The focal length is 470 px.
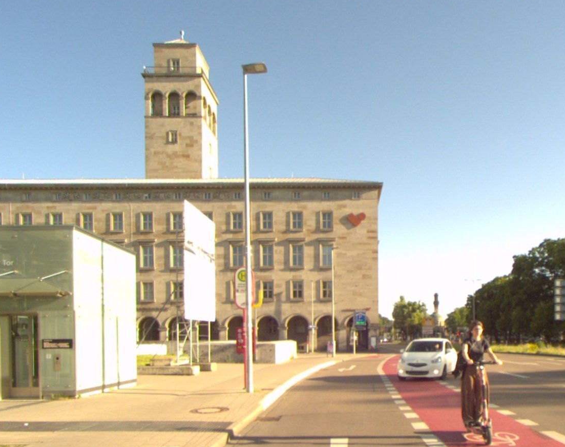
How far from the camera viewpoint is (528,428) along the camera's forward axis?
698 centimetres

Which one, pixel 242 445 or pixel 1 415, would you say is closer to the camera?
pixel 242 445

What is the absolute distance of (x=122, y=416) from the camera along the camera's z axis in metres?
9.54

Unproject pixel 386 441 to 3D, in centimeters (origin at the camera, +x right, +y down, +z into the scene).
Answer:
(165, 342, 680)

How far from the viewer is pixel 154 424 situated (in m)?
8.53

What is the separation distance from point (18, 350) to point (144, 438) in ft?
23.7

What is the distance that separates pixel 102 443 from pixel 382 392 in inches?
327

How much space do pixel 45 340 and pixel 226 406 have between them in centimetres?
483

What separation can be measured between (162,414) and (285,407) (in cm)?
290

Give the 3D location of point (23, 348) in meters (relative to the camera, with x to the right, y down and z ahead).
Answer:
(-6.81, 3.39, 13.26)

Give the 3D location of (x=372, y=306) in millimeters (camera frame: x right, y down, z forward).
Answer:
(10821, 9593, 54476)

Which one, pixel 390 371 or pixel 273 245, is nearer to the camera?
pixel 390 371

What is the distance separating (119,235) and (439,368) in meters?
51.9

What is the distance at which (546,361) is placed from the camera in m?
22.8

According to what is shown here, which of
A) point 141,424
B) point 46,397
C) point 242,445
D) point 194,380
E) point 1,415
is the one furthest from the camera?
point 194,380

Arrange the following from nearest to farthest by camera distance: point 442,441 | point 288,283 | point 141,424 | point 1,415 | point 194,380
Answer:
point 442,441
point 141,424
point 1,415
point 194,380
point 288,283

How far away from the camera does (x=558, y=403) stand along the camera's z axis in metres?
9.26

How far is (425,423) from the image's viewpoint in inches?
314

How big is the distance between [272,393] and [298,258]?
147ft

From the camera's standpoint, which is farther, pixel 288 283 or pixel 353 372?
pixel 288 283

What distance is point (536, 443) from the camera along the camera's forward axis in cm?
596

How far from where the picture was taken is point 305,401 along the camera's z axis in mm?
12003

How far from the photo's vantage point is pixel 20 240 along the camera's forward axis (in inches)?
497
